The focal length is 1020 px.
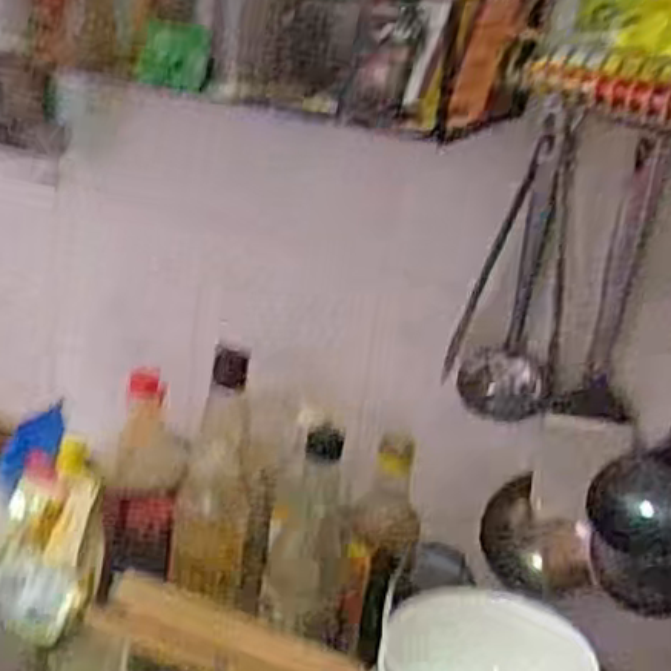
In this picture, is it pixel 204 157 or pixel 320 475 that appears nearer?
pixel 320 475

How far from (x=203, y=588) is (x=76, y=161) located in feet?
1.80

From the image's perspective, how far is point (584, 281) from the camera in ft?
2.88

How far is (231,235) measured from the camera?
3.782ft

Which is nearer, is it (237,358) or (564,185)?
(564,185)

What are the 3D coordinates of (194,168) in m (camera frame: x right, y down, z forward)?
(-0.157, -0.184, 1.147)

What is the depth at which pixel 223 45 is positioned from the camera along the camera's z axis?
847 millimetres

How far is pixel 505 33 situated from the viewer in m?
0.81

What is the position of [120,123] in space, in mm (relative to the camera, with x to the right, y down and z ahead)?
(-244, -239, 1176)

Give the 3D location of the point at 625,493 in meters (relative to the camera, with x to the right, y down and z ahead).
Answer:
(0.249, 0.137, 0.885)

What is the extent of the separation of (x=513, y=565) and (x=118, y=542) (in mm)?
410

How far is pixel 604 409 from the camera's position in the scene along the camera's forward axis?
91.3 centimetres

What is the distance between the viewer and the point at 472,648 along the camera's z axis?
0.78m

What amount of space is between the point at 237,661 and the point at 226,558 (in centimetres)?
14.6

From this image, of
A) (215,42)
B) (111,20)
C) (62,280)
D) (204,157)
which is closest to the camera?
(215,42)

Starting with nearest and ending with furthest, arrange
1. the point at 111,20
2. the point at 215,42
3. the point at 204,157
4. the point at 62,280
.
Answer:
the point at 215,42, the point at 111,20, the point at 204,157, the point at 62,280

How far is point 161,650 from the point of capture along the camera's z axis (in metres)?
0.85

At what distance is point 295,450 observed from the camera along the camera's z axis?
0.97m

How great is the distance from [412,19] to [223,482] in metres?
0.46

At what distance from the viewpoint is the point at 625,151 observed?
2.732 feet

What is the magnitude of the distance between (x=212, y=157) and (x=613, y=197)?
457 millimetres

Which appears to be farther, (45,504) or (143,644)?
(45,504)

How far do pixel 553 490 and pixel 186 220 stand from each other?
1.710ft
